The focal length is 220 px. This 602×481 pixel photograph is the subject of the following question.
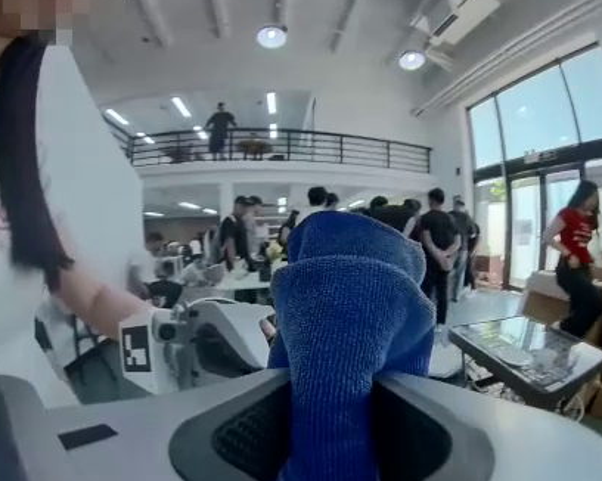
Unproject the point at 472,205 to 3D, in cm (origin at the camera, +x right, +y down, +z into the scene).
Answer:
(404.4, -90.5, 434.5)

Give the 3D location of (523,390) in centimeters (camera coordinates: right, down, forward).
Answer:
(75.1, 51.4, 43.5)

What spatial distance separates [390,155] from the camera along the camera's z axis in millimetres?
5430

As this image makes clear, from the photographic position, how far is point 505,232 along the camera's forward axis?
3.50 metres

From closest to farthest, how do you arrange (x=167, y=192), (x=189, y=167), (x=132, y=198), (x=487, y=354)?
(x=487, y=354), (x=132, y=198), (x=189, y=167), (x=167, y=192)

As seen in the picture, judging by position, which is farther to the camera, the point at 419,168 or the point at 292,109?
the point at 292,109

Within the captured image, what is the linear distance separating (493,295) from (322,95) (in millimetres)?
6390

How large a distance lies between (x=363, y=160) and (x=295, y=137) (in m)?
1.81

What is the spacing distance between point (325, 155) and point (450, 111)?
3.50 m

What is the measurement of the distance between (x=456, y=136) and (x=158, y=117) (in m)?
8.76

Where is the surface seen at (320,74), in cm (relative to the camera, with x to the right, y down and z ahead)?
(40.8, -451.0, 531.6)

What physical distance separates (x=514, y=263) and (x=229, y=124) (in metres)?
7.17

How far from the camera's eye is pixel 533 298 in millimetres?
1616

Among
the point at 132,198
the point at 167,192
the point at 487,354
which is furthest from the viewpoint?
the point at 167,192

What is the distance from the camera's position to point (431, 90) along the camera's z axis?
189.87 inches

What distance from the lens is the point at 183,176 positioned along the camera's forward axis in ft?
16.26

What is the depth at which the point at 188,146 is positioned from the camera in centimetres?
535.0

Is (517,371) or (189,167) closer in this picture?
(517,371)

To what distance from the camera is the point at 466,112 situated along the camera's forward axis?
424.4 centimetres

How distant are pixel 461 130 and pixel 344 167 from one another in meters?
3.04

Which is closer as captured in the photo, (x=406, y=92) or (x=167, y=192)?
(x=406, y=92)

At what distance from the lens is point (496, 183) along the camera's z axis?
144.82 inches

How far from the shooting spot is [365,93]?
17.620ft
